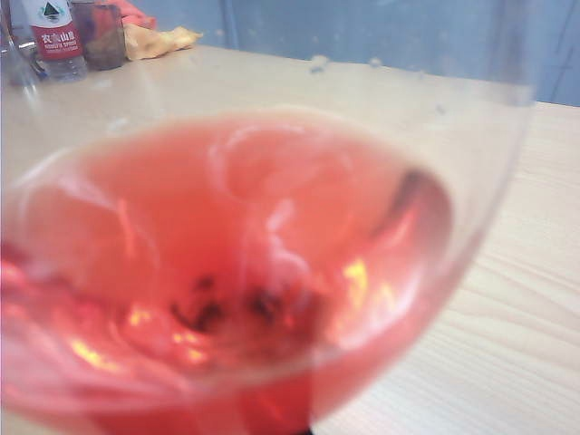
Find the difference in distance from the camera, pixel (524, 232) versus pixel (357, 420). Answer in centimetres. Use a full sentence.
=> How much farther pixel (524, 232) is than pixel (357, 420) from the camera: 12.3 cm.
ok so pixel (567, 183) and pixel (494, 410), which one is further away from the camera in this shot
Use a full sentence.
=> Comparing pixel (567, 183) with pixel (494, 410), the object at greater depth is pixel (567, 183).
How far away does pixel (536, 388) sit from the point where this was shot? Answer in centimetres. Use a full sentence.
=> The picture puts pixel (536, 388) at a depth of 19.4 cm.
Give me the depth of pixel (406, 393). Answer in centimetres. Use a full sentence.
=> Measured from the camera, pixel (406, 393) is 19.3 cm away.
So how far away from us is pixel (541, 315) in this picture? Answer in centimetres. Use a full sentence.
=> As far as I can tell, pixel (541, 315) is 23.4 cm from the camera.
